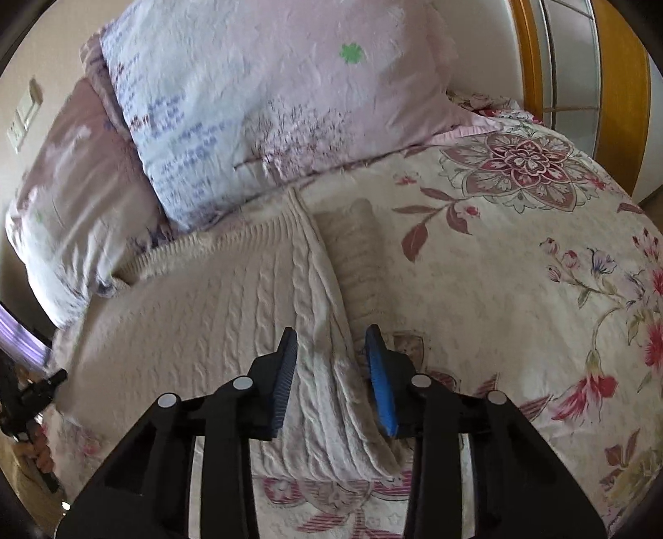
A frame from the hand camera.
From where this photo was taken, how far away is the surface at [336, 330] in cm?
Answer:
~15.1 cm.
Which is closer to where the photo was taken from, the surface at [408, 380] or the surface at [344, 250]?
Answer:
The surface at [408, 380].
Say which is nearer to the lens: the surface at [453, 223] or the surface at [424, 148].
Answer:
The surface at [453, 223].
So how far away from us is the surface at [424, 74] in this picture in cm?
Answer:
~21.7 cm.
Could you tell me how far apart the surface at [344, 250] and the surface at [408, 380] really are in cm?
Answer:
~13.1 cm.
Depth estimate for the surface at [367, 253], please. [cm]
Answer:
~19.1 cm.
